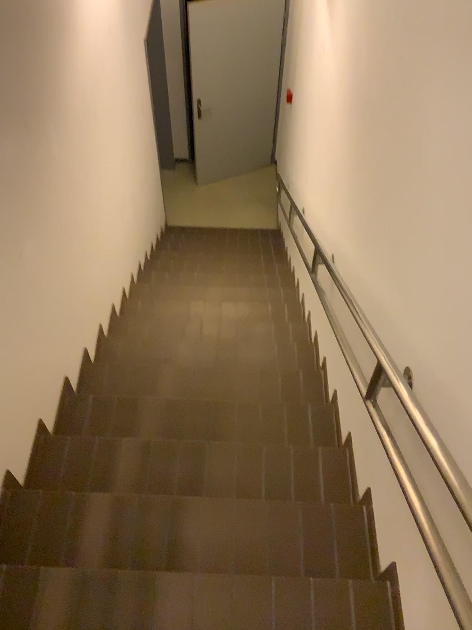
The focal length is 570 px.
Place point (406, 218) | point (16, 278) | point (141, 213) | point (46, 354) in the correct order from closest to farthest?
point (406, 218)
point (16, 278)
point (46, 354)
point (141, 213)

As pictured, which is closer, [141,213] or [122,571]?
[122,571]

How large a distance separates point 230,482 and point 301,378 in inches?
35.0

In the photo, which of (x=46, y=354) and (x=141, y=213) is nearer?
(x=46, y=354)

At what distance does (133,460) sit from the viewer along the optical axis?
2.16 m

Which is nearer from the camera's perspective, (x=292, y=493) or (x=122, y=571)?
(x=122, y=571)

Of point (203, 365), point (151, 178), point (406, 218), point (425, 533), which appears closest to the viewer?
point (425, 533)

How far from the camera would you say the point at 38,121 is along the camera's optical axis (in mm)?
2065

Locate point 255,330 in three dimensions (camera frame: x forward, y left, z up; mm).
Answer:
(3376, -111, -89)

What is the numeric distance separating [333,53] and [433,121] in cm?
173

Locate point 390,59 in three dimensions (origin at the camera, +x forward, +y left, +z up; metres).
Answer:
(1.73, -0.47, 0.77)

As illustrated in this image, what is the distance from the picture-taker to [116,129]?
3378mm

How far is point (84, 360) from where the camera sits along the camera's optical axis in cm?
281

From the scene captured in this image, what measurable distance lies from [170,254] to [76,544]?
3.26 metres

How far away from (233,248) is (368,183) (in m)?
3.02

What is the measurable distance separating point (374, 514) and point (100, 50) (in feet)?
8.46

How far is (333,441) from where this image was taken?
2.36m

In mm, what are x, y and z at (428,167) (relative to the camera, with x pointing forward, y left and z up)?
(1364, -456, 350)

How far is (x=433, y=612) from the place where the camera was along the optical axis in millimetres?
1279

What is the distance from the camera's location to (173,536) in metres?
1.81

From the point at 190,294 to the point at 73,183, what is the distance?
58.7 inches

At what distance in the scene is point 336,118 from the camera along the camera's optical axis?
107 inches

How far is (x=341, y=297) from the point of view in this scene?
7.81 ft
